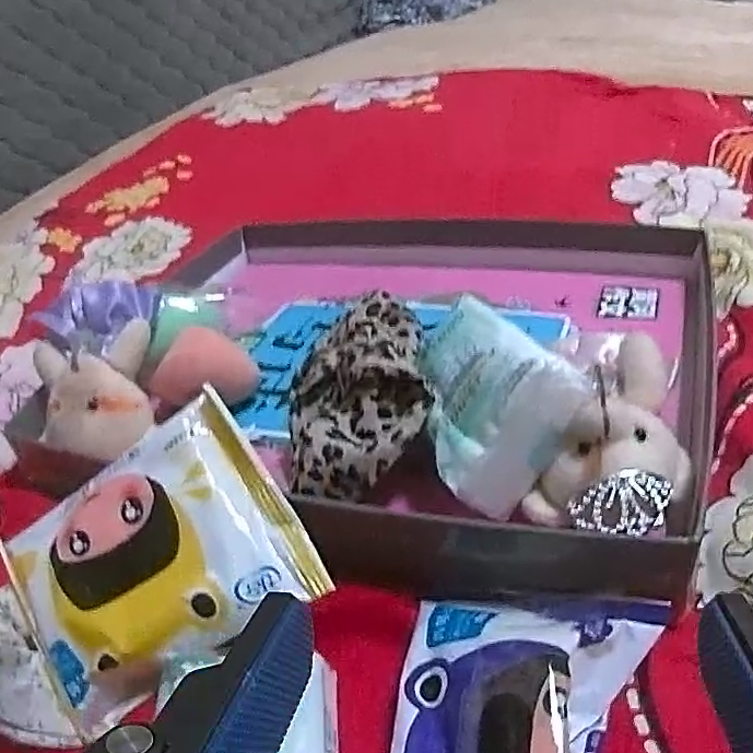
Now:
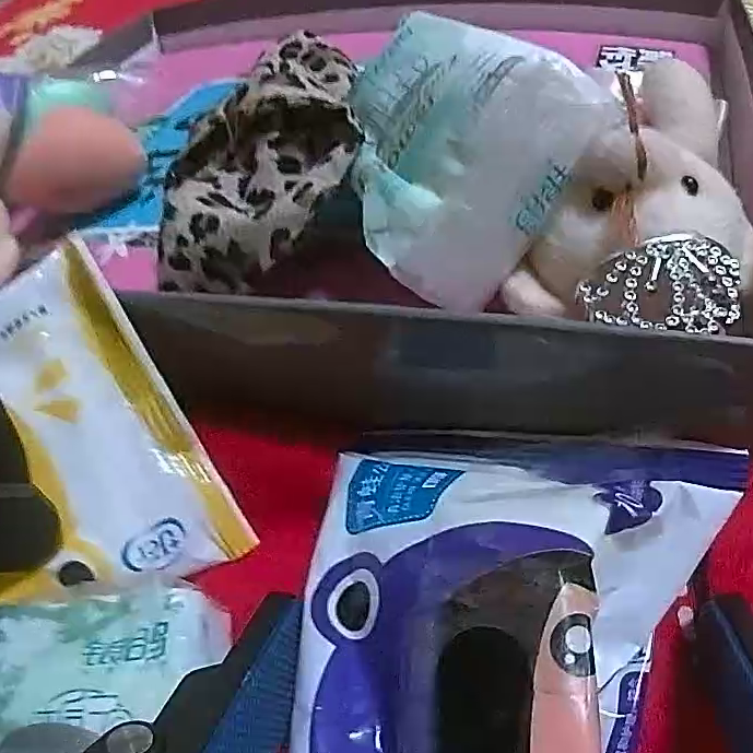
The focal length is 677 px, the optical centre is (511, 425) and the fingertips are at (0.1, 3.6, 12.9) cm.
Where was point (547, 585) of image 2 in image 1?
[542, 671]
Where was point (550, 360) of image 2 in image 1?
[547, 549]
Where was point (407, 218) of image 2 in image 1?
[463, 459]
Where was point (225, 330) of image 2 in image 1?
[352, 523]
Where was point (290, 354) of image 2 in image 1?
[390, 542]
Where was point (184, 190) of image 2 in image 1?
[313, 423]
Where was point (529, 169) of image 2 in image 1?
[538, 431]
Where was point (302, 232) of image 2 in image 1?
[395, 462]
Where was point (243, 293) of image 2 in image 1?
[357, 500]
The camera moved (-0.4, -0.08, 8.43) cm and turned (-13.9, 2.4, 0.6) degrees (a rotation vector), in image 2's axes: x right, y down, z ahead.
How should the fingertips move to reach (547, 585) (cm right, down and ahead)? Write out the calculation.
Match in image 1: (542, 671)
Lens distortion: too large to triangulate
Depth by eye ≈ 9.3 cm
Right of the camera = (x - centre x) * depth / focal length = (547 - 511) * 9.3 / 677 = 0.5 cm
Down from the camera = (y - centre y) * depth / focal length = (585 - 425) * 9.3 / 677 = 2.2 cm
From the fingertips = (right, down, depth) - fingertips = (0.5, 2.2, 9.3) - (0.1, 3.6, 12.9) = (0.4, -1.4, -3.6) cm
Would the fingertips close on that exact spot? no
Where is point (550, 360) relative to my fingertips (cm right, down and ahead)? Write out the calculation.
Match in image 1: (547, 549)
Lens distortion: small
Without the rotation = (547, 549) rotated by (13.9, -2.4, -0.6) degrees = (519, 383)
Parallax in x = 519 - 550 = -31 px
Pixels from centre = 519 - 511 = 8 px
Depth = (focal length * move right - pixels from centre * move ahead) / parallax = (677 * (-0.4) - 8 * 8.43) / (-31) = (-270.8 - 67.44) / (-31) = -338.24 / (-31) = 10.9 cm
Right of the camera = (x - centre x) * depth / focal length = (550 - 511) * 10.9 / 677 = 0.6 cm
Down from the camera = (y - centre y) * depth / focal length = (360 - 425) * 10.9 / 677 = -1.0 cm
From the fingertips = (right, down, depth) - fingertips = (0.6, -1.0, 10.9) - (0.1, 3.6, 12.9) = (0.5, -4.6, -2.0) cm
Would the fingertips close on that exact spot? no
